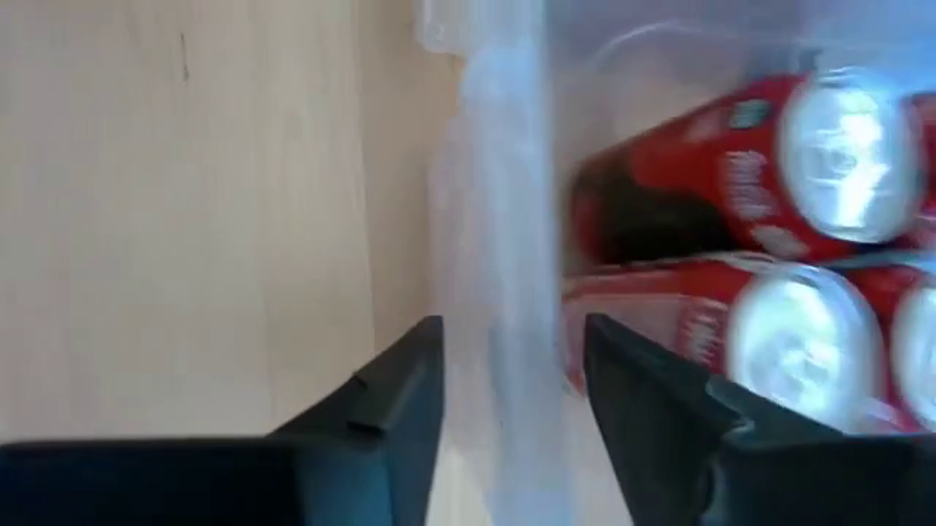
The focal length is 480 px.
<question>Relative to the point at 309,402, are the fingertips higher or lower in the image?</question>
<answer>higher</answer>
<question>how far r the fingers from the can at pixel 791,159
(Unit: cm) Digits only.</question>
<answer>11</answer>
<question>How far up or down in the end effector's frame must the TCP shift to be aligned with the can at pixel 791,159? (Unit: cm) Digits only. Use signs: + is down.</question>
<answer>-4</answer>
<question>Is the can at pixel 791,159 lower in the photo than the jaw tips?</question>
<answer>no</answer>
